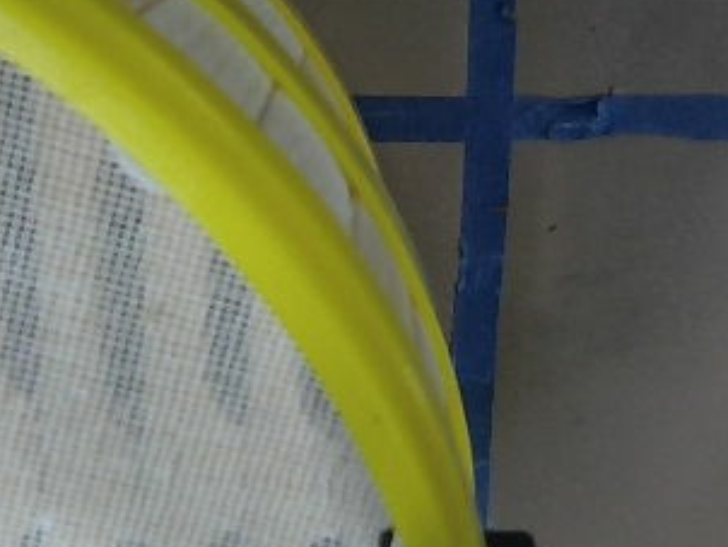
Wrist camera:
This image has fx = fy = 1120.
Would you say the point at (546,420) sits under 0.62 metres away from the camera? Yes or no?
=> Yes
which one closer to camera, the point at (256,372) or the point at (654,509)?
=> The point at (256,372)
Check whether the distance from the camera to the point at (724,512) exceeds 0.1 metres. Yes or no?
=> Yes
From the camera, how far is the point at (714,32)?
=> 0.230 metres
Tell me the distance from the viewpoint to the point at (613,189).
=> 0.241 metres
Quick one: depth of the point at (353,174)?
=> 0.138 metres
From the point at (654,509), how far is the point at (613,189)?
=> 0.081 metres
